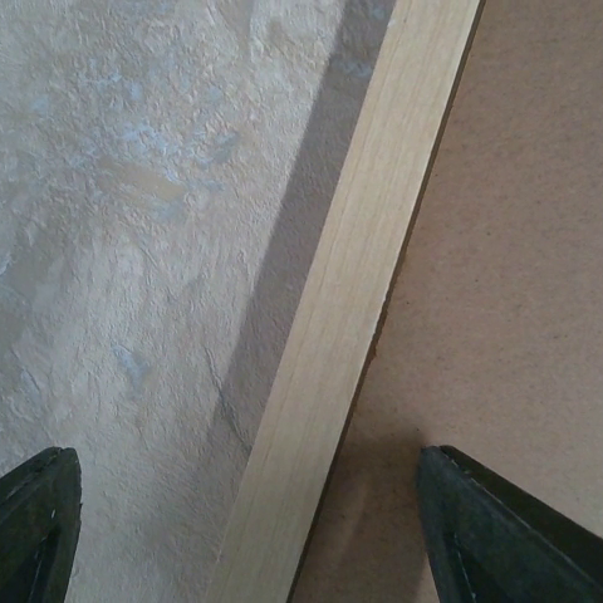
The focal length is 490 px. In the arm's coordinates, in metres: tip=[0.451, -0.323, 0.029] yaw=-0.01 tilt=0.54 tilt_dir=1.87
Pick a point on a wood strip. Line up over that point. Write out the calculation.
Wood strip: at (425, 43)
Going straight down, the gripper lands at: (249, 474)
Gap right in the picture ≈ 0.036 m
Gap up in the picture ≈ 0.084 m
Picture right, in the arm's axes = (cos(yaw), sin(yaw)) = (cos(-0.01), sin(-0.01)) = (1.000, -0.010)
Picture up, in the arm's axes = (-sin(yaw), cos(yaw)) = (0.010, 1.000)
Move = gap right × picture right + gap up × picture up = 0.036 × (1.000, -0.010) + 0.084 × (0.010, 1.000) = (0.037, 0.084) m
Target = tip + move = (0.451, -0.323) + (0.037, 0.084) = (0.488, -0.239) m
Distance to move = √(0.037² + 0.084²) = 0.092 m
Lined up to begin with (within 0.02 m)? 0.092 ≥ 0.02, so no
